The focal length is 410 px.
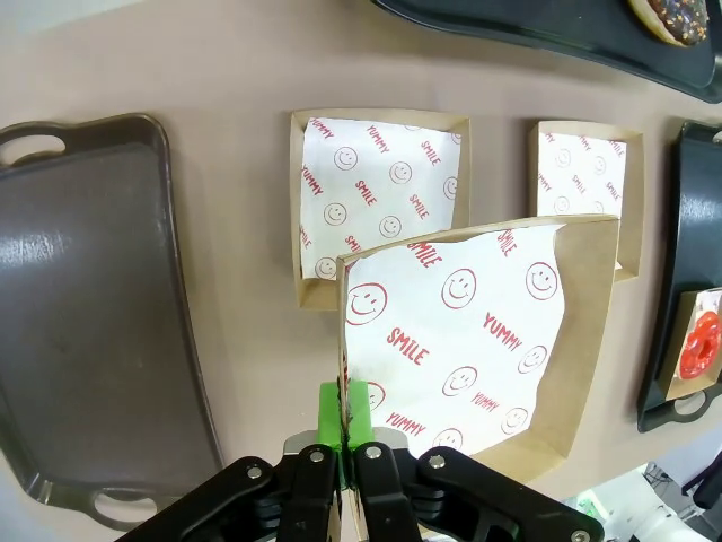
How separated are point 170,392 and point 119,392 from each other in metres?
0.054

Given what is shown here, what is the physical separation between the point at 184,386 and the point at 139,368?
0.045m

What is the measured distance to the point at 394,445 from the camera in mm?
112

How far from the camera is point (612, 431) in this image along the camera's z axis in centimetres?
44.2

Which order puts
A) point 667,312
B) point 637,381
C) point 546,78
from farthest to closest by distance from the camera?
point 637,381 > point 667,312 > point 546,78

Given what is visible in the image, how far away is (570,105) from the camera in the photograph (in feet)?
1.092

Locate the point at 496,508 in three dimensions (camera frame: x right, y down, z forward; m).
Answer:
(0.033, 0.052, 0.080)

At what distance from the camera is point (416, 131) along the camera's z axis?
0.303 m

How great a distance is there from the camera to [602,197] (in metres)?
0.344

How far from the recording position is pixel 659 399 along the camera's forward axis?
1.380ft

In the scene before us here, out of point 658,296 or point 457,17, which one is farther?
point 658,296

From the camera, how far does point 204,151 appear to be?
29.4 centimetres

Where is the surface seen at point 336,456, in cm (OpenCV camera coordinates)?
(-0.5, 5.0, 10.7)

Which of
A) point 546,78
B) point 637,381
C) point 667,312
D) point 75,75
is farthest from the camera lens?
point 637,381

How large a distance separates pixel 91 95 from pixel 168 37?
79 millimetres

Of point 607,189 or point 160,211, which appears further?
point 607,189

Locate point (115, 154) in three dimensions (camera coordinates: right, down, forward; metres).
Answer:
(-0.190, -0.100, 0.278)

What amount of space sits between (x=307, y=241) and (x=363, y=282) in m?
0.178

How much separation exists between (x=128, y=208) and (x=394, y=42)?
254 mm

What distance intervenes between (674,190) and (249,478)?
479 mm

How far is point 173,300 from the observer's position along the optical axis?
31.3 cm

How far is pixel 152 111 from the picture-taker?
27.8 centimetres

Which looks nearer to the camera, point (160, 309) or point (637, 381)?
point (160, 309)
